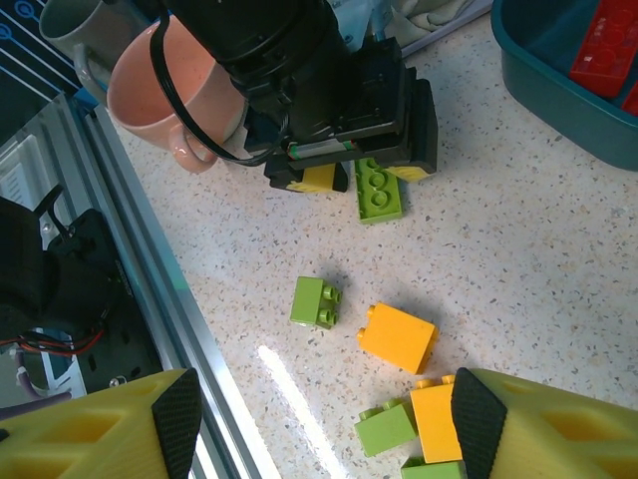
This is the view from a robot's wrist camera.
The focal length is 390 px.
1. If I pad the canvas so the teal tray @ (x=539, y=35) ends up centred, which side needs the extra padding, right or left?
Right.
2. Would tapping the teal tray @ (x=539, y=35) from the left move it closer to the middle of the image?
No.
